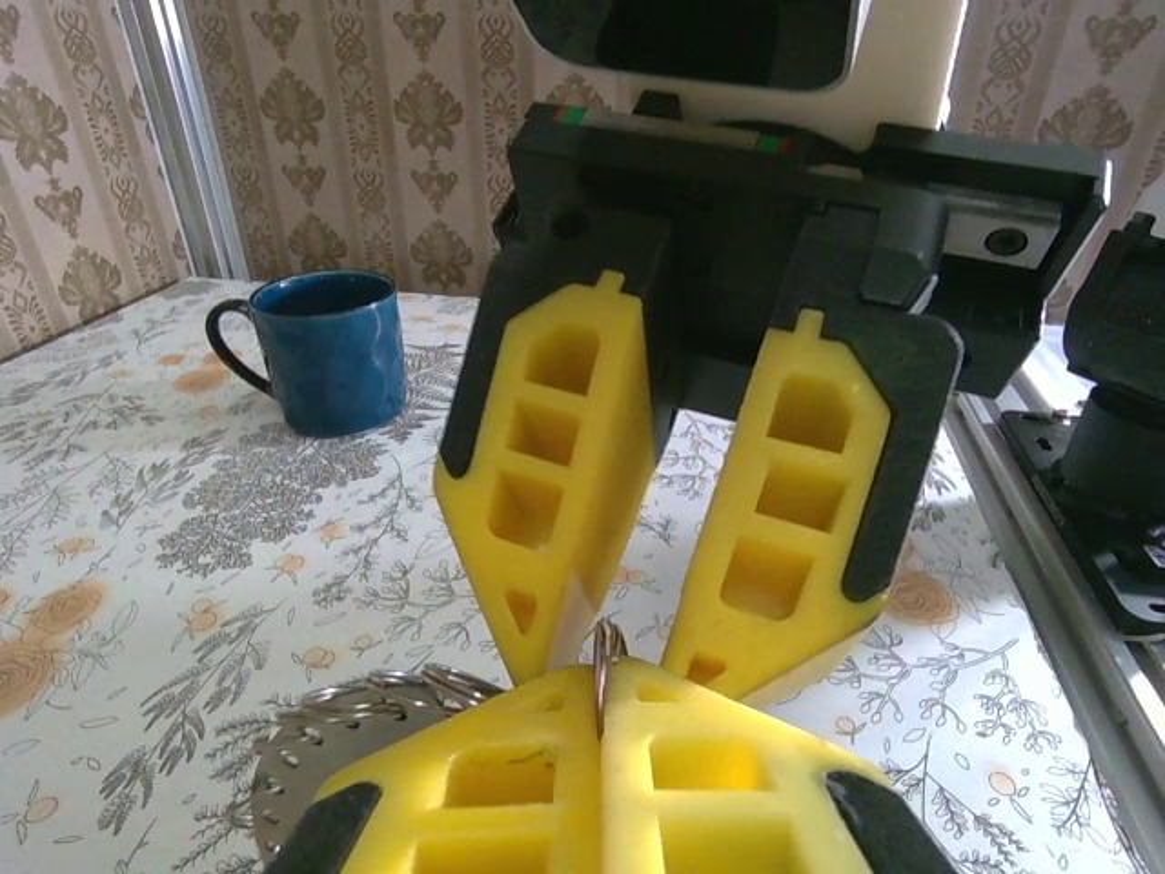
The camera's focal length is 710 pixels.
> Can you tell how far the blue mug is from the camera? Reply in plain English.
Roughly 16.1 in.
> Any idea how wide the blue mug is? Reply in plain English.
Approximately 4.5 in.
